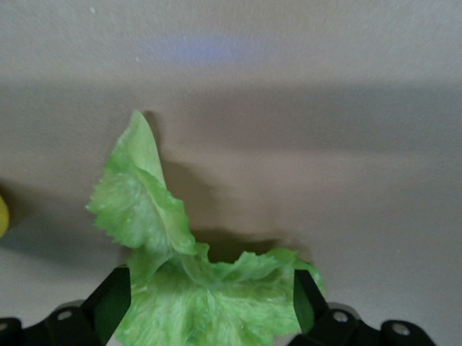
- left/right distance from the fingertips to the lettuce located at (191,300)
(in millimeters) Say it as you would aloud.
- fourteen millimetres left
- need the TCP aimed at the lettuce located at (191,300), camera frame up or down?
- down
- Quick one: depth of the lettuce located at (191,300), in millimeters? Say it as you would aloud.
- one hundred sixty-five millimetres
